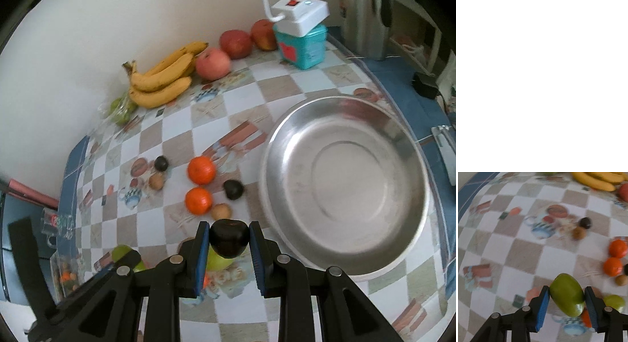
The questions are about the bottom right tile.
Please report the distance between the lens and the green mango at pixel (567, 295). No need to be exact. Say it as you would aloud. four inches
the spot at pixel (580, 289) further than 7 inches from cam no
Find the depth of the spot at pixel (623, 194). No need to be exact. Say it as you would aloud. nine inches
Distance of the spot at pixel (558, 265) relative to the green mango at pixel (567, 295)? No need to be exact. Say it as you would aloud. four inches
